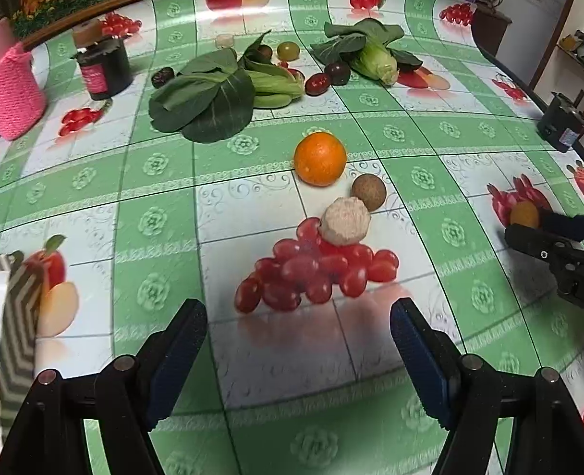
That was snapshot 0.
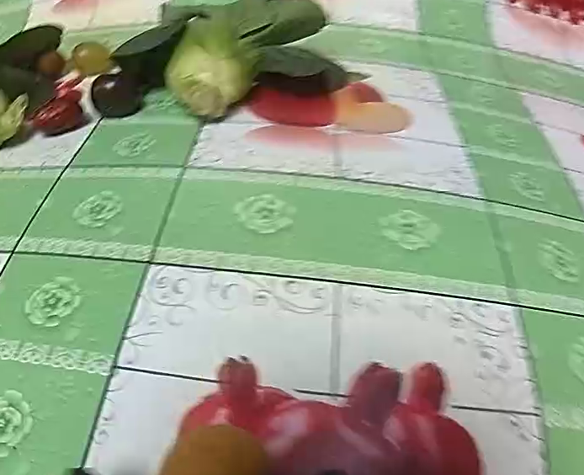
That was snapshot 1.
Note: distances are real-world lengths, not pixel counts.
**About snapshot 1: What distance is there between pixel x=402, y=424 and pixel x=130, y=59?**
225 millimetres

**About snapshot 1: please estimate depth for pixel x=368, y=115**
276 millimetres

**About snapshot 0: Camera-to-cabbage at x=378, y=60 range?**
252 millimetres

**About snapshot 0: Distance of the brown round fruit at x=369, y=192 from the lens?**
172 millimetres

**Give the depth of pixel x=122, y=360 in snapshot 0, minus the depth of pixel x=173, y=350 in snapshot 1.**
-84 millimetres

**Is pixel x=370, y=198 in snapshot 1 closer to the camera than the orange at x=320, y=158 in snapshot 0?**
No

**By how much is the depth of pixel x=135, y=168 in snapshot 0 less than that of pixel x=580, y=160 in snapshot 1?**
68 millimetres

